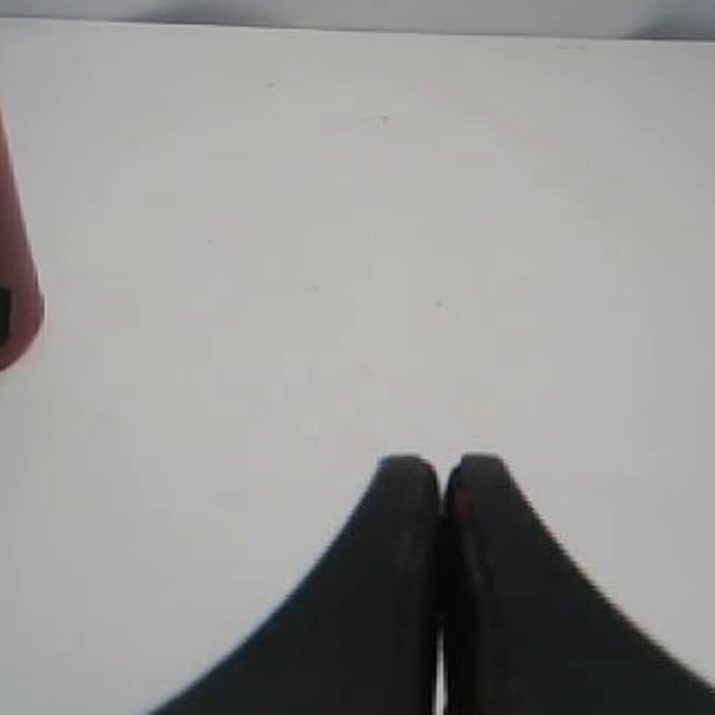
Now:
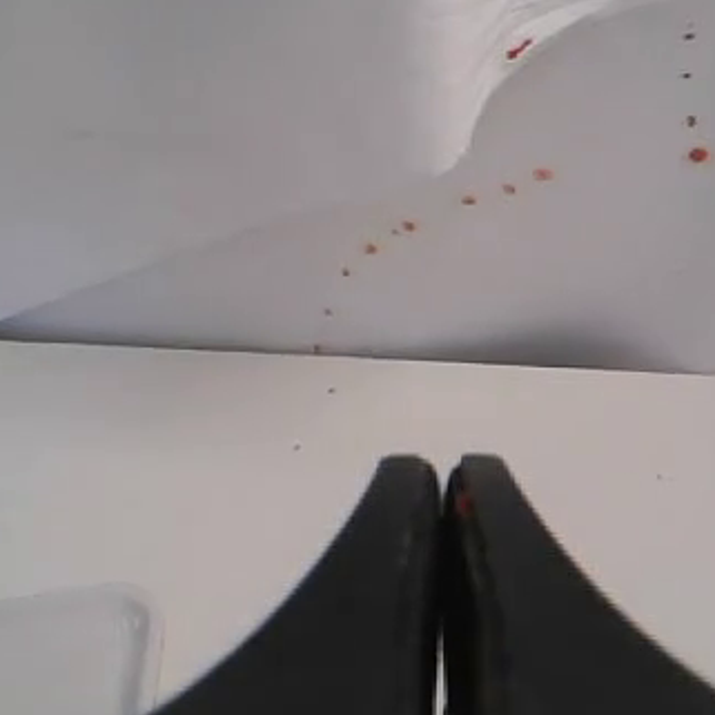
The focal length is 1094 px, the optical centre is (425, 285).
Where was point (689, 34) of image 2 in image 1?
out of view
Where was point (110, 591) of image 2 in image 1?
out of view
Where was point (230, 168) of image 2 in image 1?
out of view
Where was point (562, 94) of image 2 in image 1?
out of view
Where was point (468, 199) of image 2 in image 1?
out of view
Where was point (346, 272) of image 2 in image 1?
out of view
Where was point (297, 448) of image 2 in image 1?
out of view
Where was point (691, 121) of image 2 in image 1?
out of view
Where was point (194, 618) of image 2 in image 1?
out of view
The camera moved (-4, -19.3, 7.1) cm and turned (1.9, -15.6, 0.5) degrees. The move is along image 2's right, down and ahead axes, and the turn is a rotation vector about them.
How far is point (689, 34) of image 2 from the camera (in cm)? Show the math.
In image 1: out of view, so can't triangulate
Estimated depth ≈ 54.3 cm
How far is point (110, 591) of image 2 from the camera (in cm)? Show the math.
In image 1: out of view, so can't triangulate
Estimated depth ≈ 54.0 cm
